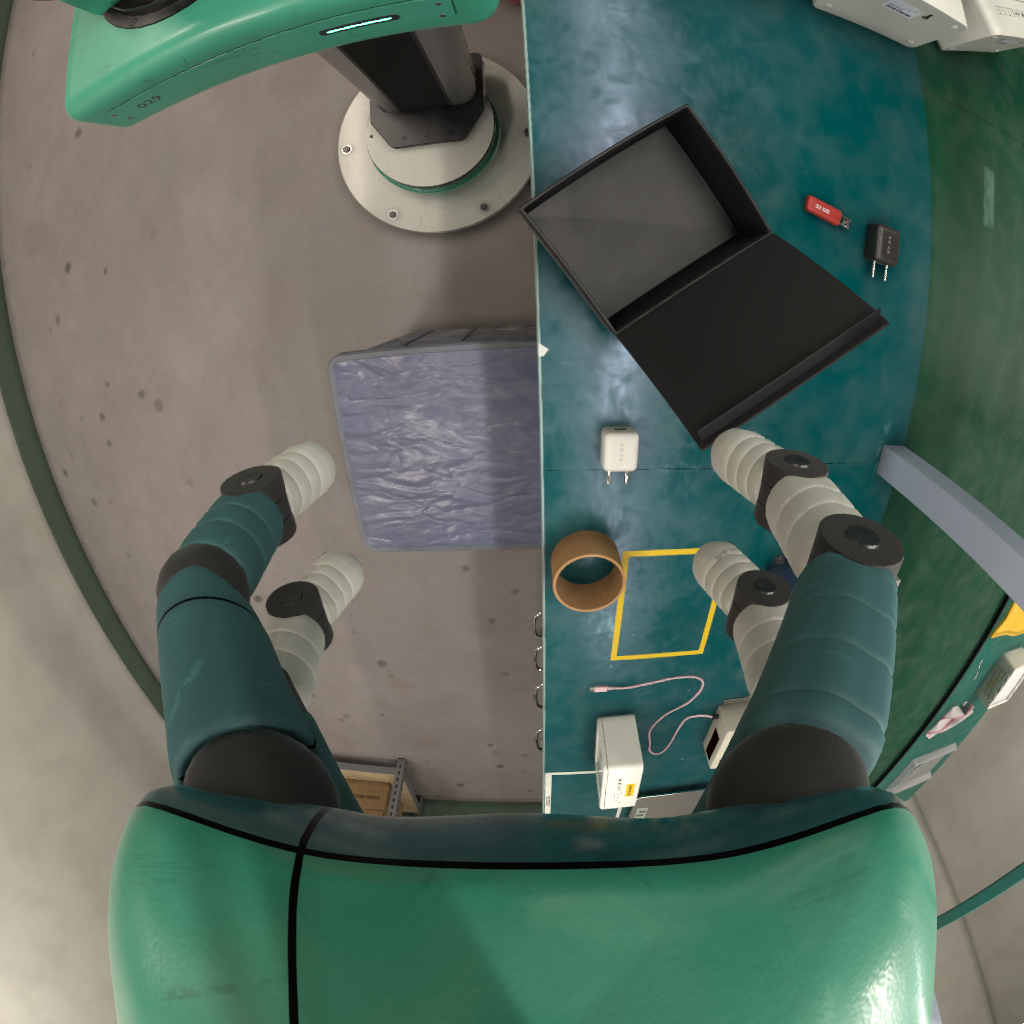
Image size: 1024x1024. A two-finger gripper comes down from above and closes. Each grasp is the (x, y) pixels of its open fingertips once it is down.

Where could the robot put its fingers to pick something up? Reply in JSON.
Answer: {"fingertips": [[866, 215], [884, 286]]}

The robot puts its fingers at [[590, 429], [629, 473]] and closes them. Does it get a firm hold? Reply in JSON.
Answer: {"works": true}

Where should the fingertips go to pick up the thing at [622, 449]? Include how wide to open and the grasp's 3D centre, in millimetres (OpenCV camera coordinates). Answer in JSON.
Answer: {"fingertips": [[591, 448], [644, 446]], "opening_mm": 57, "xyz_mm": [110, -68, 493]}

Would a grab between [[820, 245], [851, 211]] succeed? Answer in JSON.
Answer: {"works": false, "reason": "slips"}

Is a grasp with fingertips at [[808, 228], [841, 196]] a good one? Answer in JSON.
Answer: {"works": true}

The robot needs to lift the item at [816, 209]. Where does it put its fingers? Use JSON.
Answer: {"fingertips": [[823, 231], [830, 195]]}

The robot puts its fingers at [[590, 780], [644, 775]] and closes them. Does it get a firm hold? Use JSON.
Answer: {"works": true}

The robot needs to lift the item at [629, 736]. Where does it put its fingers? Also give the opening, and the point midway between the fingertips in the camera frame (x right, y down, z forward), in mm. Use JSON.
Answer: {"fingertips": [[593, 774], [646, 758]], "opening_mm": 89, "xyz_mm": [169, 402, 676]}

